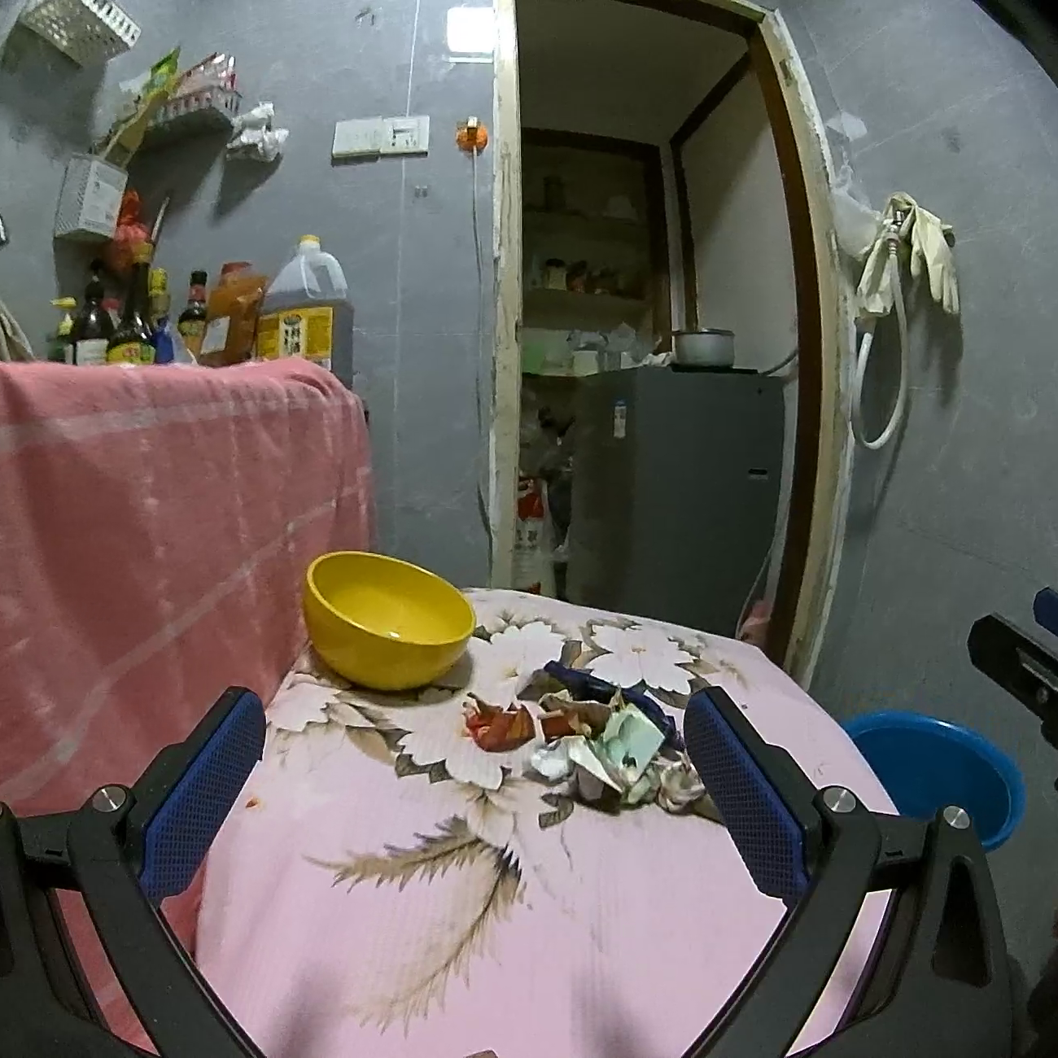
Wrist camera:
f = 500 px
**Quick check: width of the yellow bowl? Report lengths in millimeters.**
123

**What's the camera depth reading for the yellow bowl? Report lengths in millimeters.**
452

